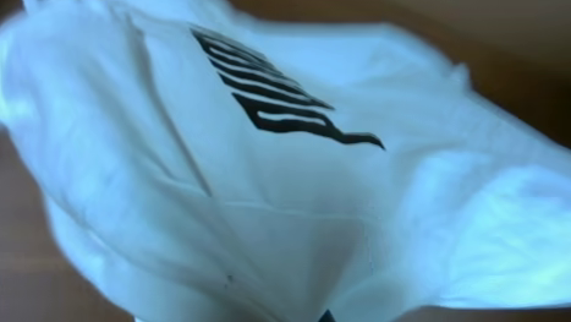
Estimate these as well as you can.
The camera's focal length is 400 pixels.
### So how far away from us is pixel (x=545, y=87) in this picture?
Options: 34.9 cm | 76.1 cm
76.1 cm

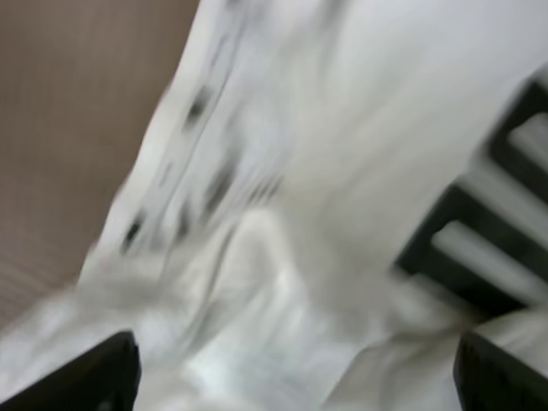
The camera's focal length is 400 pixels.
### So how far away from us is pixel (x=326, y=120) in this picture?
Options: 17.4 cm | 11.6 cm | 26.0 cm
17.4 cm

